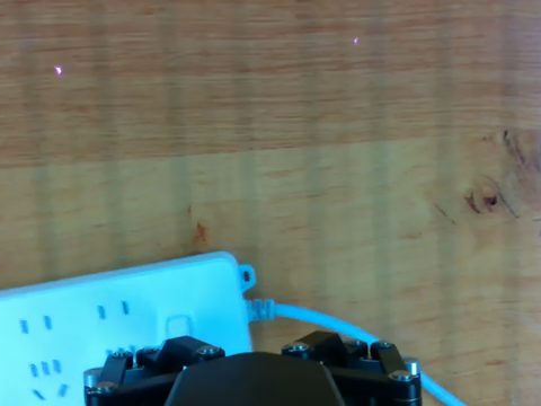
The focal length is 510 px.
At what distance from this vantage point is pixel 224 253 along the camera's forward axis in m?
0.291

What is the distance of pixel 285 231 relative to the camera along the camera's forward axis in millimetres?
304

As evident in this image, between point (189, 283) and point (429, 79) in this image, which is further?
point (429, 79)

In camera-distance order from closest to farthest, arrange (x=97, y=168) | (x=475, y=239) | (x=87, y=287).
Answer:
1. (x=87, y=287)
2. (x=97, y=168)
3. (x=475, y=239)

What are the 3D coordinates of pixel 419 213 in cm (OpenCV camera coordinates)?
(9.0, 0.6, 30.9)

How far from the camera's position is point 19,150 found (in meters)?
0.288

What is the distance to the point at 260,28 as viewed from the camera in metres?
0.291

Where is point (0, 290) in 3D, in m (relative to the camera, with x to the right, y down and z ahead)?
(-0.152, 0.049, 0.283)

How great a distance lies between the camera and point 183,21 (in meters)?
0.288

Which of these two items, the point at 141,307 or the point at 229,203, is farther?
the point at 229,203

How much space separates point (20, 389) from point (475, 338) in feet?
0.877

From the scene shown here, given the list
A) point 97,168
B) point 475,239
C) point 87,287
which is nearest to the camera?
point 87,287

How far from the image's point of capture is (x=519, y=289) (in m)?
0.319

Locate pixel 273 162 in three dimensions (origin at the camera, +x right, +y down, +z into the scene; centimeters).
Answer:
(0.2, -2.4, 30.0)

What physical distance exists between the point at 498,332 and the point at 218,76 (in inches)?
9.13

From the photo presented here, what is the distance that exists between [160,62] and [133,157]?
5.6 centimetres

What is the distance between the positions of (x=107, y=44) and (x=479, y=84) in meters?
0.216

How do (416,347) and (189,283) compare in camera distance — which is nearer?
(189,283)

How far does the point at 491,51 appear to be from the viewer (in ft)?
0.994

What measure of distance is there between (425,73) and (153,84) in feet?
0.516

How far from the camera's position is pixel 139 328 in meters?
0.275

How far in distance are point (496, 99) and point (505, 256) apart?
9.5cm

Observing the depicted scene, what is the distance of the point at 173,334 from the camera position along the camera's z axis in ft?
0.907
